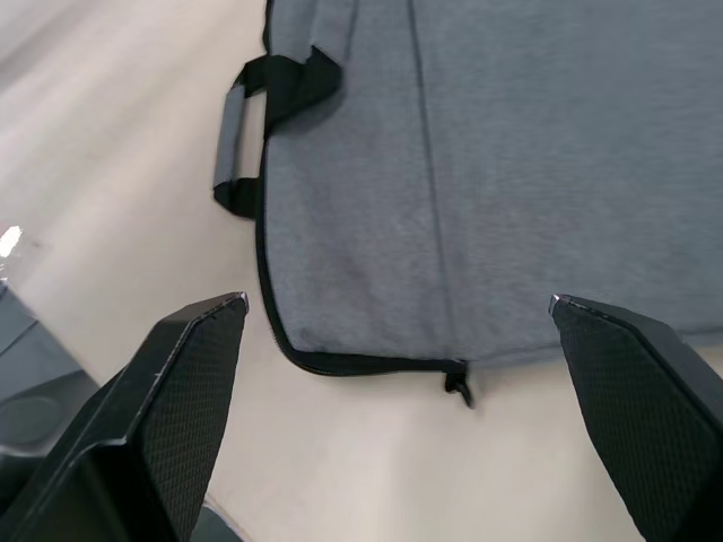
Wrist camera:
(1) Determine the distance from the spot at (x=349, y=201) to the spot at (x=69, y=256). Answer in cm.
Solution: 21.2cm
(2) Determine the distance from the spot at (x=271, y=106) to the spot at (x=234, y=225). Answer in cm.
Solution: 8.3cm
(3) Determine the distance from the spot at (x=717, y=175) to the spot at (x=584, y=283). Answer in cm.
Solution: 7.1cm
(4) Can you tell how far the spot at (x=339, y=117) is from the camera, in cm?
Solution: 21.3cm
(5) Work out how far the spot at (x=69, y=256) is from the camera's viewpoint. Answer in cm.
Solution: 29.2cm
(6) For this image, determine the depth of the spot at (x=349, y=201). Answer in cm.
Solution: 19.9cm
